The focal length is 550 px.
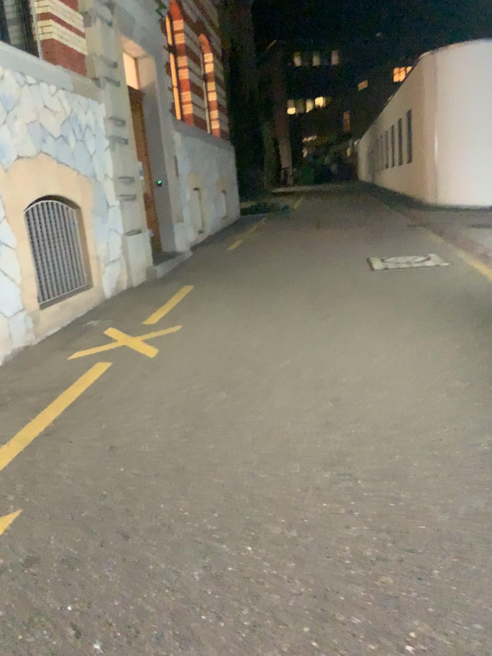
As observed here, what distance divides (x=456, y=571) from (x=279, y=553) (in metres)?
0.67

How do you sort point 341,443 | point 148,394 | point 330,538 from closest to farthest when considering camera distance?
point 330,538
point 341,443
point 148,394

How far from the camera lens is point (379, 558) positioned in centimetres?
212

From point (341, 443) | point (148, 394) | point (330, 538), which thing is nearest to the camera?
point (330, 538)

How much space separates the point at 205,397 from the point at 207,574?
1.74 m

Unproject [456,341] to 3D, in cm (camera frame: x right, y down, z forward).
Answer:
(173, 16, 450)

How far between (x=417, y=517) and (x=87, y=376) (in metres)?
2.80

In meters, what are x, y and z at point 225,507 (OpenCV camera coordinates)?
(-0.09, 0.86, 2.52)

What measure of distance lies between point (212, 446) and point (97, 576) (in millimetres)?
1080

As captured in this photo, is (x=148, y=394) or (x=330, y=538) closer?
(x=330, y=538)

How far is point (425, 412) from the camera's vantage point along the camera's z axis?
3312mm

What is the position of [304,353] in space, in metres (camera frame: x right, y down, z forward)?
(0.49, 0.27, 4.47)

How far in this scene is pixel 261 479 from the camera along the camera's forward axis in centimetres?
273

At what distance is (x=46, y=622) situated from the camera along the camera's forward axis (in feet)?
6.32

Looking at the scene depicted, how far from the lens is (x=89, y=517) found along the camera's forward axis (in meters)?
2.53

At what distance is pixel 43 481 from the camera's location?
9.43 ft

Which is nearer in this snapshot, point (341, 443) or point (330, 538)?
point (330, 538)

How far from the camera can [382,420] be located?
3.27m

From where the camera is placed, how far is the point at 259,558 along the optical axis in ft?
7.12

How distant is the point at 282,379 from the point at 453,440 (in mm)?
1364

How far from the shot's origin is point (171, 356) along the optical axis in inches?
181

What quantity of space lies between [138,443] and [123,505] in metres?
0.62
